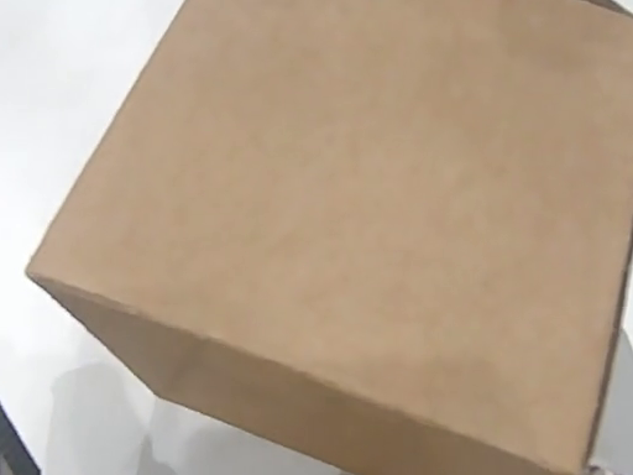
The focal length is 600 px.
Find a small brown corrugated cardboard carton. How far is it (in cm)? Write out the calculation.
Location: (349, 225)
Opposite edges: (132, 88), (626, 281)
Span in pixels = √((626 - 132)² + (281 - 88)²) = 530 px
True span ≈ 8.0 cm
Depth = focal length × true span / span in pixels = 600 × 8.0 / 530 = 9.1 cm
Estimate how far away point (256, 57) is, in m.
0.098
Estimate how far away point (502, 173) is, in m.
0.087
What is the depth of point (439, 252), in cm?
8.3
